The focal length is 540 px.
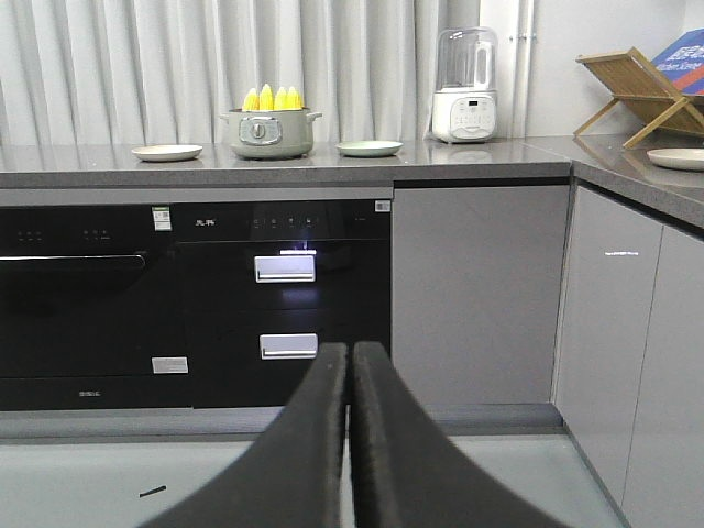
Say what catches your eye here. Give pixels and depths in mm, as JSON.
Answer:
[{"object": "pot", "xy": [270, 134], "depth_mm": 1484}, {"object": "wooden rack", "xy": [644, 83], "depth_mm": 1561}]

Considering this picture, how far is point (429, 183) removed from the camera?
141.8cm

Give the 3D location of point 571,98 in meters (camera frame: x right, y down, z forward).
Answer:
(0.790, -0.534, 1.953)

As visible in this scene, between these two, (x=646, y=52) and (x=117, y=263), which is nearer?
(x=117, y=263)

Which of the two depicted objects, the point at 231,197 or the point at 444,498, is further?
the point at 231,197

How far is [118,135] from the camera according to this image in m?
2.023

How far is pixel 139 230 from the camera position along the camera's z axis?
4.791 ft

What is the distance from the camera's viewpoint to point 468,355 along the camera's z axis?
1569mm

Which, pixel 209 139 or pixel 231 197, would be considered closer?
pixel 231 197

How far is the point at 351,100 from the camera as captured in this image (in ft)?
6.494

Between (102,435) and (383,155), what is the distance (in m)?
1.188

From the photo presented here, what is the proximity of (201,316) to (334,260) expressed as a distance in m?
0.412

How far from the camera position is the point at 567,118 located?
6.479 feet

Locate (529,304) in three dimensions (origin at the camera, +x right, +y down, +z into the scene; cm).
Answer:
(49.9, 15.8, 151.6)

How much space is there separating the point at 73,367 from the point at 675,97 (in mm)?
1833

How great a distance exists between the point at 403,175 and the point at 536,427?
0.875 metres

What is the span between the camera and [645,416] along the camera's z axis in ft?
3.515

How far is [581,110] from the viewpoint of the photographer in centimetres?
196.6
